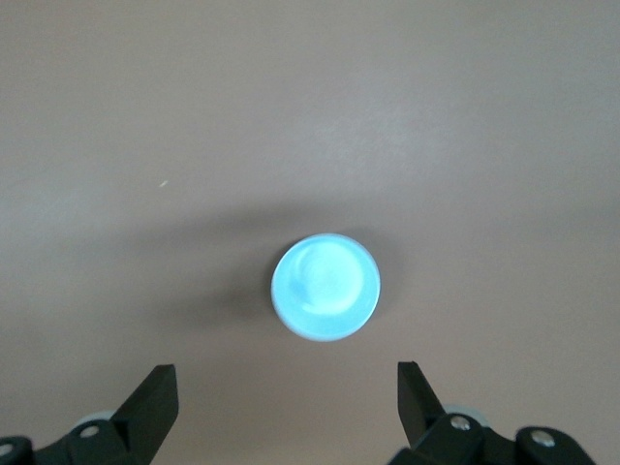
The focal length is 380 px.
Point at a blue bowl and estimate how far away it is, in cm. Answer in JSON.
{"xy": [325, 287], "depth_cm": 46.4}
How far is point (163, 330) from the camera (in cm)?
47.6
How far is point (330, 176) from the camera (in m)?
0.448
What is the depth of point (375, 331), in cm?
47.7
